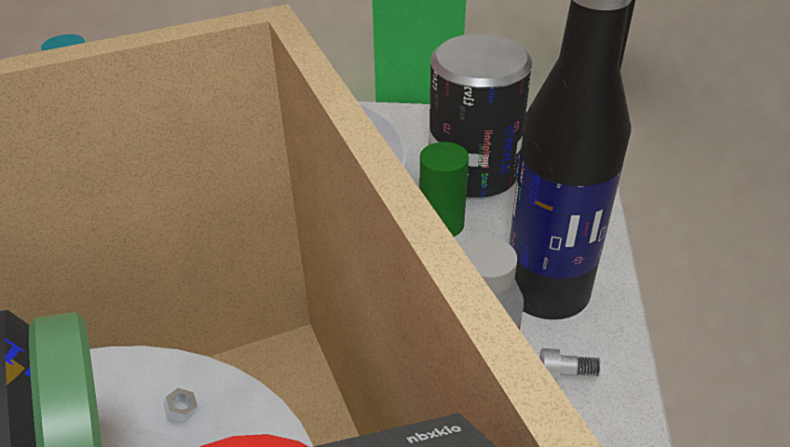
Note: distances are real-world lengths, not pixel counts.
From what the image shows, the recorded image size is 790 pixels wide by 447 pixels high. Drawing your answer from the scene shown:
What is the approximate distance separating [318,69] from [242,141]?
8.6 cm

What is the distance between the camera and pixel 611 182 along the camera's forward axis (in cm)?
42.2

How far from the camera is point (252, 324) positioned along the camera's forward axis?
1.532ft

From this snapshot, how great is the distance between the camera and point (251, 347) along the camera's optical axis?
0.474m

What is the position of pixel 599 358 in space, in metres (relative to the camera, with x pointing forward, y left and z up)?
(0.450, -0.125, -0.083)

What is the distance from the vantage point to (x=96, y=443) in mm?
187

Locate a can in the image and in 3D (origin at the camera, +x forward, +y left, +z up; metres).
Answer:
(481, 106), at (0.523, -0.061, 0.083)

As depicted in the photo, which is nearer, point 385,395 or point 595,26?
point 385,395

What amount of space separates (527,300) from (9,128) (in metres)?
0.320

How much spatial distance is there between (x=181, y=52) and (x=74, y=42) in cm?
24.5

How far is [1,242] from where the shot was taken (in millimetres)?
360

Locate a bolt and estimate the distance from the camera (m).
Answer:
[568, 363], 0.448 m

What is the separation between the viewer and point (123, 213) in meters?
0.378

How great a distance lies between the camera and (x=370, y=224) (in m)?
0.270

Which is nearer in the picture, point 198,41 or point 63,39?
point 198,41

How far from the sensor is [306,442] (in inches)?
12.64

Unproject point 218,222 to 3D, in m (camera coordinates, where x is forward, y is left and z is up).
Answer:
(0.405, 0.097, 0.001)

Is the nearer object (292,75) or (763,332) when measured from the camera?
(292,75)

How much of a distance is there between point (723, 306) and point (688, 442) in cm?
34.1
